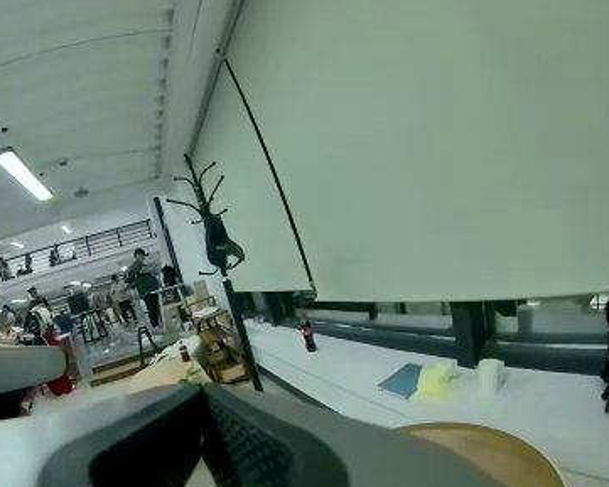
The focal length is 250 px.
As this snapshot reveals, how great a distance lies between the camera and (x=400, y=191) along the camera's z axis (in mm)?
1007

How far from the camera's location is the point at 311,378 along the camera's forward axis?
1.47 meters

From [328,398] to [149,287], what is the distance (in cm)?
359.3

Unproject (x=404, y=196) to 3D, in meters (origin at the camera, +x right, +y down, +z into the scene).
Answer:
(0.377, -0.175, 1.003)

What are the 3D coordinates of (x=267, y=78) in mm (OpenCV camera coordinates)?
(-156, -970, 1384)

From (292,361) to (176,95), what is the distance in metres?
2.39

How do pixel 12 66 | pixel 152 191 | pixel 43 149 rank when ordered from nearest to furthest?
1. pixel 12 66
2. pixel 43 149
3. pixel 152 191

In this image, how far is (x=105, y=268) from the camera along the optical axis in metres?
3.42

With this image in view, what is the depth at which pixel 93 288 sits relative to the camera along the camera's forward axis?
10.799ft

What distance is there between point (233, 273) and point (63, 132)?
240.3 cm

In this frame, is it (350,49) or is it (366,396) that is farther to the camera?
(366,396)

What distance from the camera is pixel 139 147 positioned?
269.7 centimetres

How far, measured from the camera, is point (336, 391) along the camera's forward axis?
1.28 meters

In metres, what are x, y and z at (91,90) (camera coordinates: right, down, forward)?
(-1.691, -1.430, 1.523)

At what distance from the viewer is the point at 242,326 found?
1.36m

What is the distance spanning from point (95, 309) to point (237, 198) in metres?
3.43

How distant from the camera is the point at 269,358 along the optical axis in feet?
6.40

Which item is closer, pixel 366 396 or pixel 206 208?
pixel 366 396

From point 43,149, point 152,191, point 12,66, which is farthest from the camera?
point 152,191

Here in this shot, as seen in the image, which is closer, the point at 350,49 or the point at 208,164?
the point at 350,49

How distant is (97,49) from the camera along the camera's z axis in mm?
1234

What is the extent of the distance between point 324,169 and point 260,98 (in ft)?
2.22

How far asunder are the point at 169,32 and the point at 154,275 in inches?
140.79
